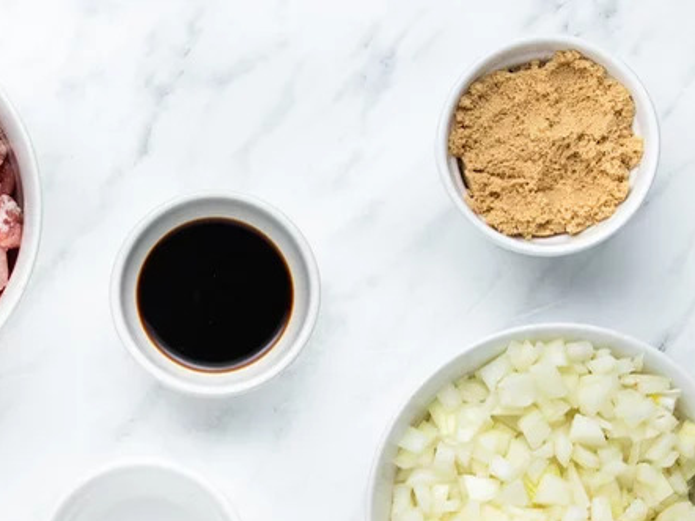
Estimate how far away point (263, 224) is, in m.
0.770
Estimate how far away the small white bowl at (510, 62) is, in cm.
75.8
